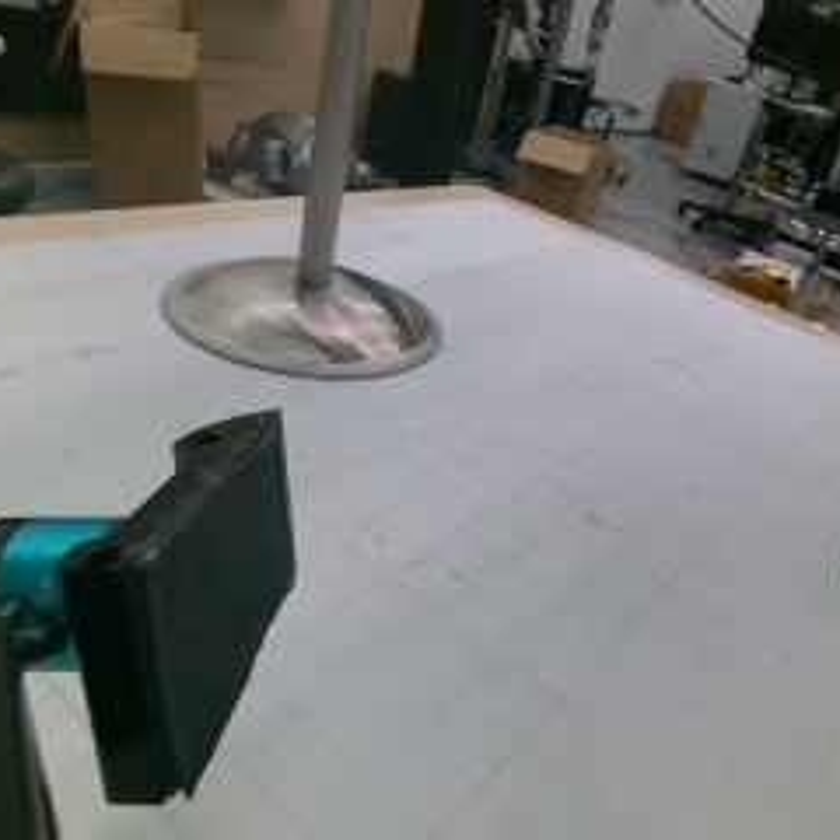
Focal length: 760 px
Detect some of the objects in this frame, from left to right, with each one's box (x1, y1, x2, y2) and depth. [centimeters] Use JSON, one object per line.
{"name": "brown cardboard box", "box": [80, 0, 203, 206], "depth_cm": 187.4}
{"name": "metal pole stand", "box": [161, 0, 441, 378], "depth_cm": 40.0}
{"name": "brown cardboard box", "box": [514, 126, 612, 224], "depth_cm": 291.3}
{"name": "brown cardboard box", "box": [654, 80, 707, 147], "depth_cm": 442.9}
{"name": "brown cardboard box", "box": [724, 262, 836, 322], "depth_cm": 285.1}

